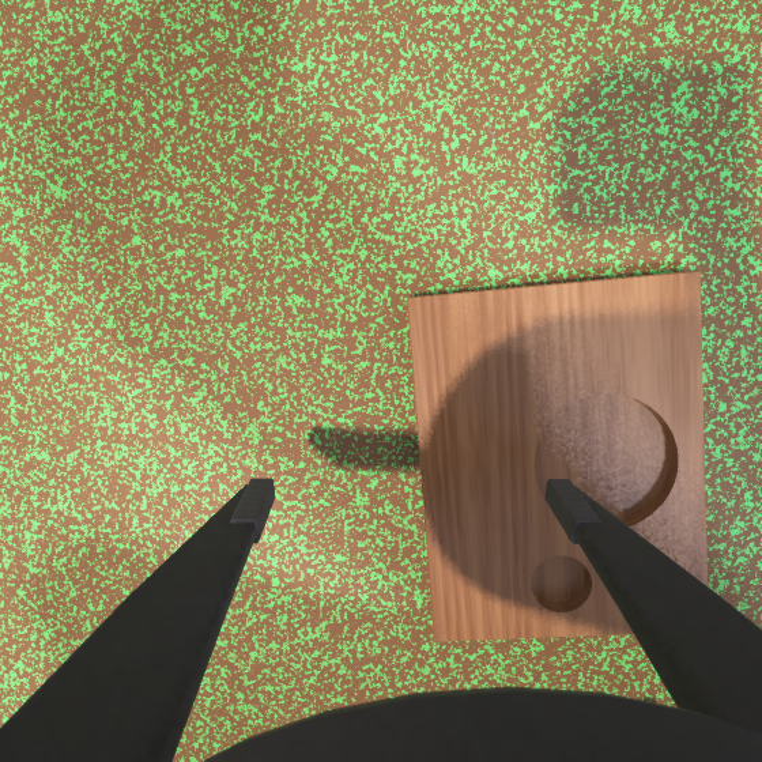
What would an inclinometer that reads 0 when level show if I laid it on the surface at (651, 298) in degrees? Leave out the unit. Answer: 0
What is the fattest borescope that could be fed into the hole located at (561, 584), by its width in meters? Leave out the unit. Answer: 0.020
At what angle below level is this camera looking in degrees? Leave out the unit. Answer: 83
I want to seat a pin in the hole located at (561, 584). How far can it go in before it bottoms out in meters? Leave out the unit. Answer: 0.006
